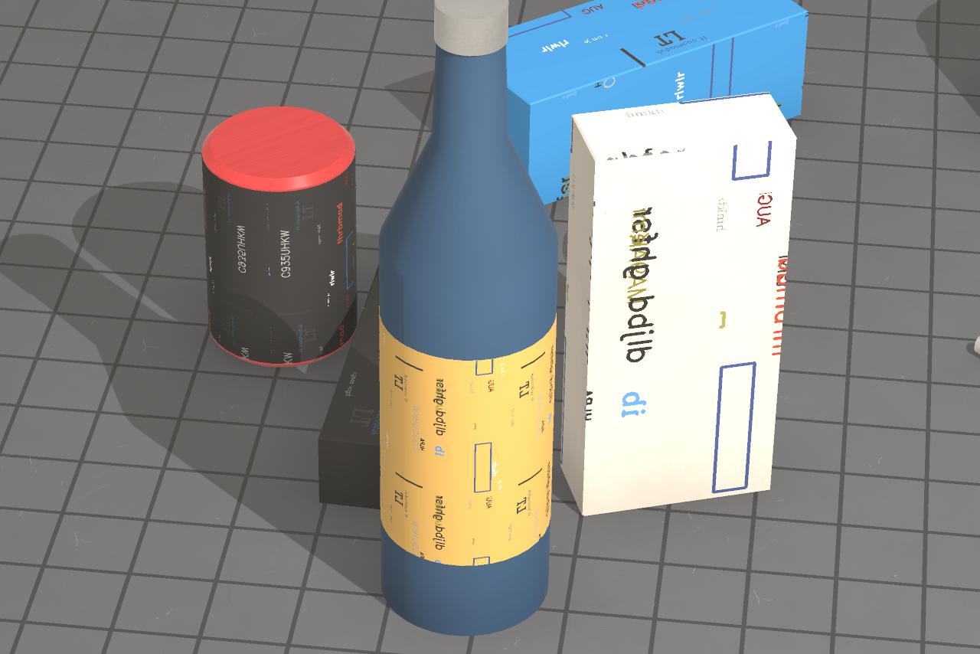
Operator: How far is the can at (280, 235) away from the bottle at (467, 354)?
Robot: Looks like 0.2 m.
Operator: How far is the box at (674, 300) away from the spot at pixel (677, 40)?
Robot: Looks like 0.3 m.
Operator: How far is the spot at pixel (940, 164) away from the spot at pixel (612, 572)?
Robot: Looks like 0.4 m.
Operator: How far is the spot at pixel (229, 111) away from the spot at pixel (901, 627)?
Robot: Looks like 0.5 m.
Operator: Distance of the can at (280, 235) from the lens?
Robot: It's roughly 1.6 m from the lens.
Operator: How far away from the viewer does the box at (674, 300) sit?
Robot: 1.5 m, roughly.
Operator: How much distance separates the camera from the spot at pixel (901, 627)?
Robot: About 1.5 m from the camera.
